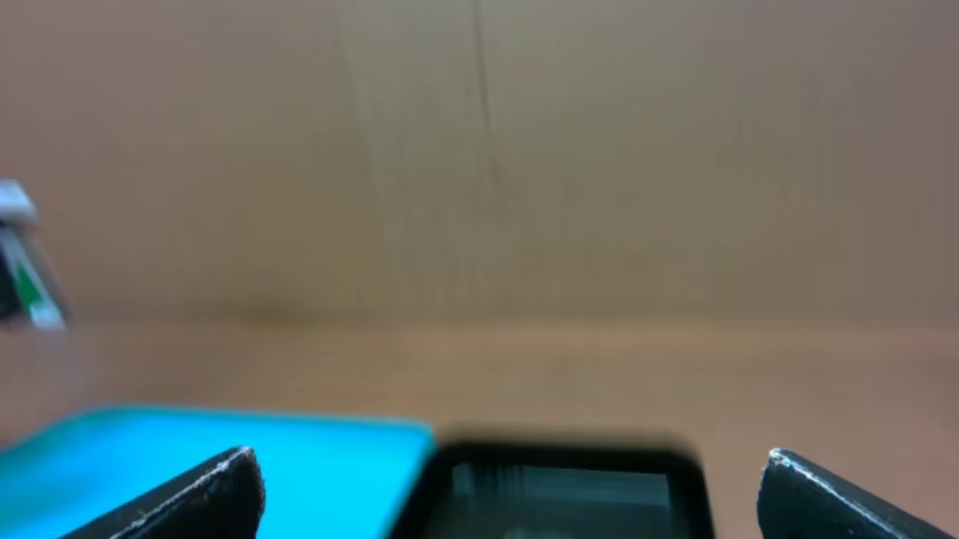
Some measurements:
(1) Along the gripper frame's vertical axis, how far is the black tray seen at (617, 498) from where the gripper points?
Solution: 21 centimetres down
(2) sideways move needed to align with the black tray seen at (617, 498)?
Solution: 8 centimetres right
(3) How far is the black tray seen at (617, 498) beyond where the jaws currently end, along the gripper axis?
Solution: roughly 20 centimetres
